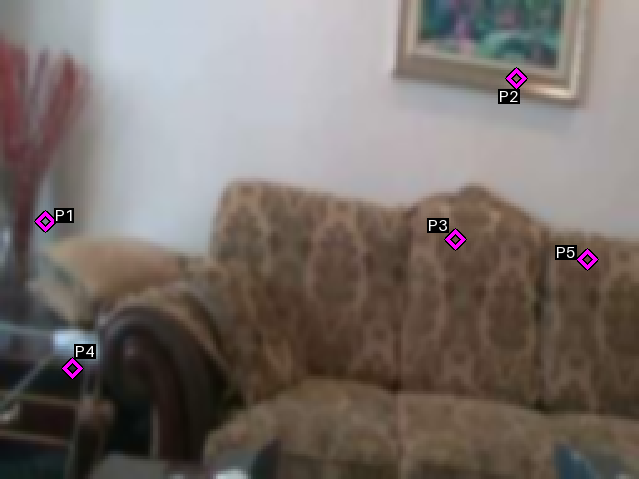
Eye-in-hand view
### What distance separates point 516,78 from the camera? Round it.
around 235 cm

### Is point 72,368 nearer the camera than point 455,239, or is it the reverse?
point 72,368

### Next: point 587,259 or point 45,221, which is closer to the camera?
point 587,259

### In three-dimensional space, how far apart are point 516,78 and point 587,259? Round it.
around 65 cm

